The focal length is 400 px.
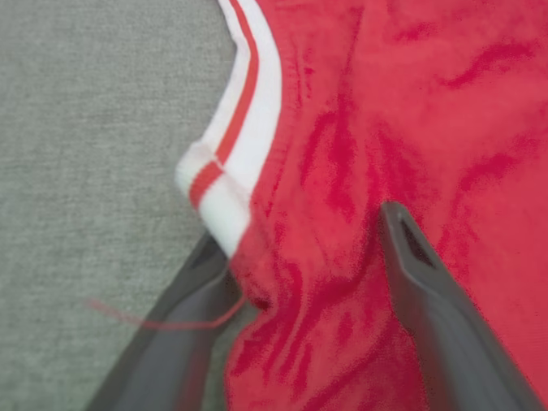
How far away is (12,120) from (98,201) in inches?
1.69

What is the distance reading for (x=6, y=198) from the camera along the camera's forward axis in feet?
0.364

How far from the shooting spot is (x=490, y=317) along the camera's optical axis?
8.8 centimetres

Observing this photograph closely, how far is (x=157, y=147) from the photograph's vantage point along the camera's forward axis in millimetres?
119

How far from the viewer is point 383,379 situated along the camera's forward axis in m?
0.085

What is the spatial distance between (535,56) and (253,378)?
0.455 feet

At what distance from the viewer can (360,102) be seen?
117mm

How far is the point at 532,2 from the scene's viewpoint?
0.133 metres

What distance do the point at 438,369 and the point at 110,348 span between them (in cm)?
6.8

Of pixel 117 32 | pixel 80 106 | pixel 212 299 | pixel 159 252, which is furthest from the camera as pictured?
pixel 117 32

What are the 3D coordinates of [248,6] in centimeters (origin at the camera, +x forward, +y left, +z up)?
(15.3, 1.0, 7.8)

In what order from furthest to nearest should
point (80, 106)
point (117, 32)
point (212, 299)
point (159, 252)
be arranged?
point (117, 32) > point (80, 106) > point (159, 252) > point (212, 299)

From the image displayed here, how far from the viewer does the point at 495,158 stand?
108 millimetres

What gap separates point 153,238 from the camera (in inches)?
4.10

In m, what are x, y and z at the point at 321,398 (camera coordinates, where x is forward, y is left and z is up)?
(0.083, -0.010, -0.040)

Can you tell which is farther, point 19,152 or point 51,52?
point 51,52

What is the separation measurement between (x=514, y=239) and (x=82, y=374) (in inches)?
4.19

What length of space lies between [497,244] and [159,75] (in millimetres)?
116

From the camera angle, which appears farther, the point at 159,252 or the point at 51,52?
the point at 51,52

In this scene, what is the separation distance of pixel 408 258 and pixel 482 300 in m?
0.026

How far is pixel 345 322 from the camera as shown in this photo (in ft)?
0.297

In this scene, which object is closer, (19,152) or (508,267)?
(508,267)

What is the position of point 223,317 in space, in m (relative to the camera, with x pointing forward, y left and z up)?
(0.086, 0.010, -0.023)
